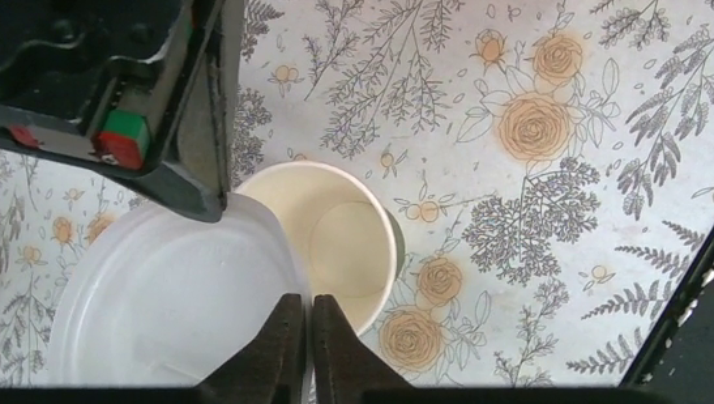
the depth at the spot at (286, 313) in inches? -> I'd estimate 4.8 inches.
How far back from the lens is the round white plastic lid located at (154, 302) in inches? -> Somewhere near 6.8 inches.
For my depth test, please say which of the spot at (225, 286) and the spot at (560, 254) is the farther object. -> The spot at (560, 254) is the more distant one.
